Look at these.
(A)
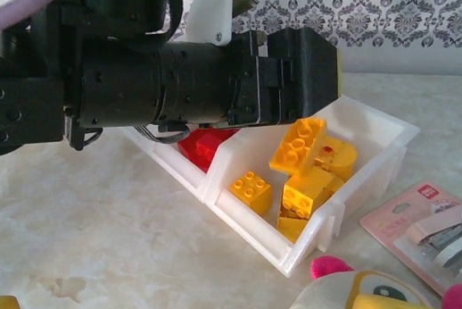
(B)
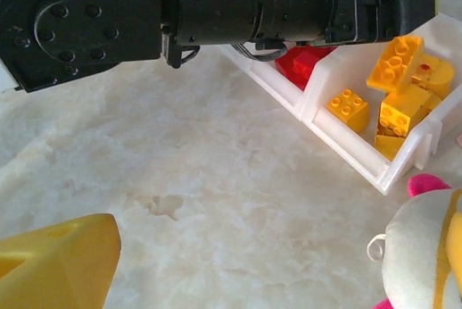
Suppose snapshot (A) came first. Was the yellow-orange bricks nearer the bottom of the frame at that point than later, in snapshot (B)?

yes

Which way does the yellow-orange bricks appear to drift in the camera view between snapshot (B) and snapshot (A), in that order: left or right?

left

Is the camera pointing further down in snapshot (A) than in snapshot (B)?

no

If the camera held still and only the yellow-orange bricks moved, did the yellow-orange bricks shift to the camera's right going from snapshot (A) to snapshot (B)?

yes

